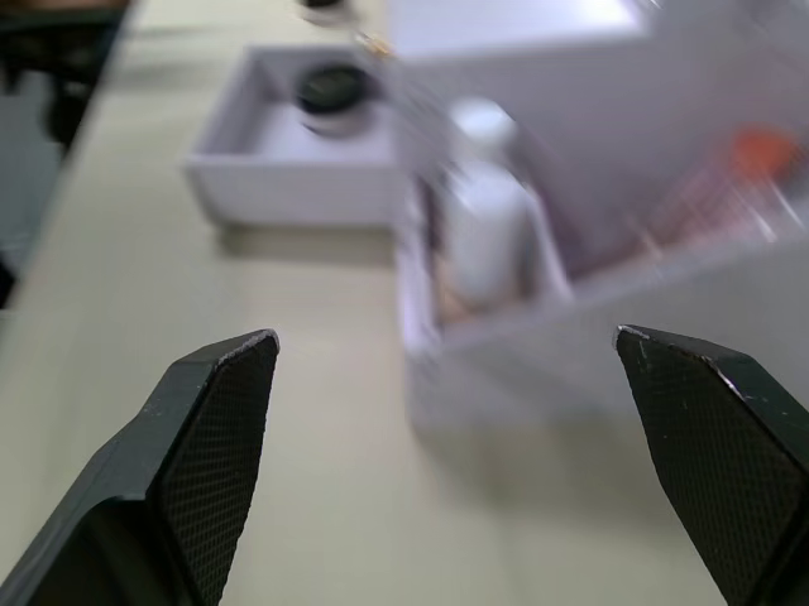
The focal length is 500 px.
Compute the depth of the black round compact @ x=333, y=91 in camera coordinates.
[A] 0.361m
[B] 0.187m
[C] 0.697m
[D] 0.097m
A
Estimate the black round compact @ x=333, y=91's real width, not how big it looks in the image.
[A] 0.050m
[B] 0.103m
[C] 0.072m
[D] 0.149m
A
